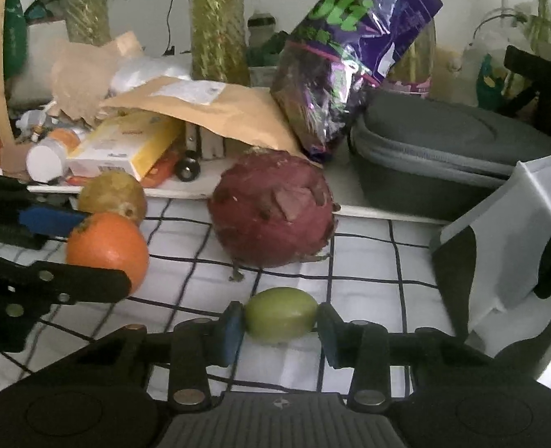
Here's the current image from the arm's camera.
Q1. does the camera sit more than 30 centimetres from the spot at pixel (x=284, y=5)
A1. Yep

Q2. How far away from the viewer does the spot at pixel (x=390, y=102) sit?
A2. Approximately 23.0 centimetres

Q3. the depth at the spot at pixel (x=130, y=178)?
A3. Approximately 21.6 centimetres

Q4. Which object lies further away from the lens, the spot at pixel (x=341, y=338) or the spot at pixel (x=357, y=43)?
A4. The spot at pixel (x=357, y=43)

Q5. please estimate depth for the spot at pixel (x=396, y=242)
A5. Approximately 21.2 centimetres

